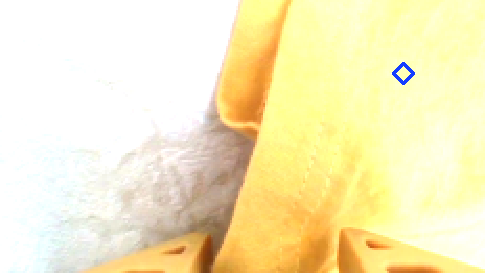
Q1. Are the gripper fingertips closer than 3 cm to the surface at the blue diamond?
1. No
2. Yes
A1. 1

